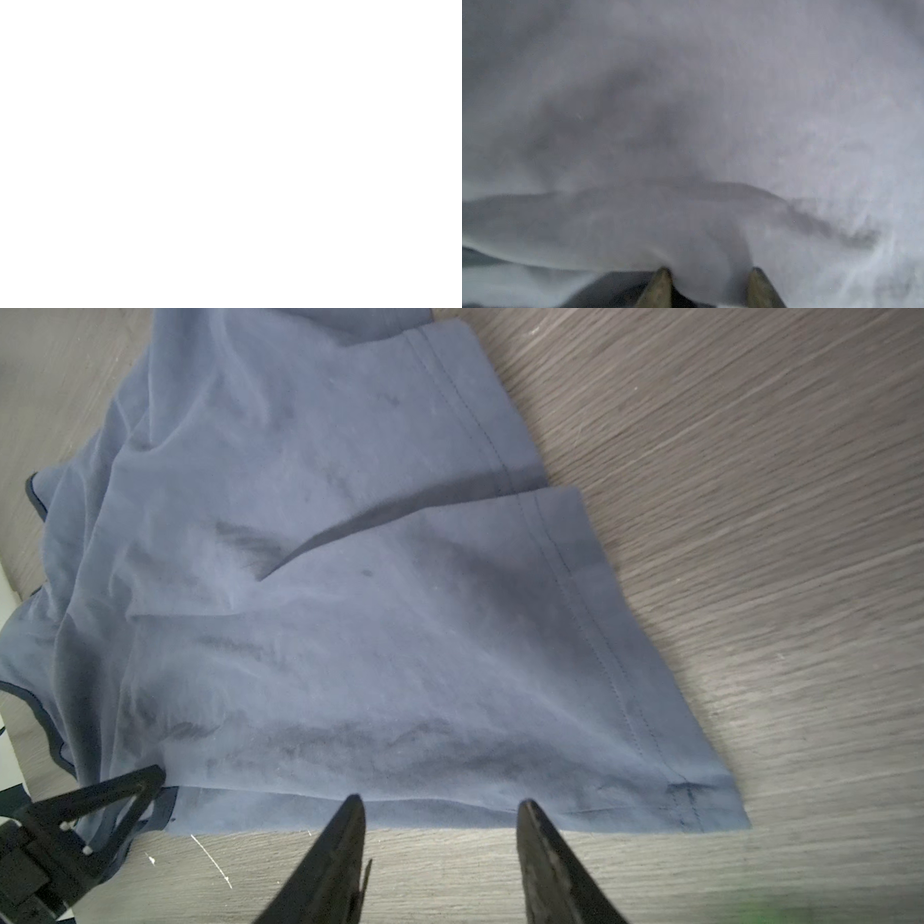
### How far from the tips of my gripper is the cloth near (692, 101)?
0.073 meters.

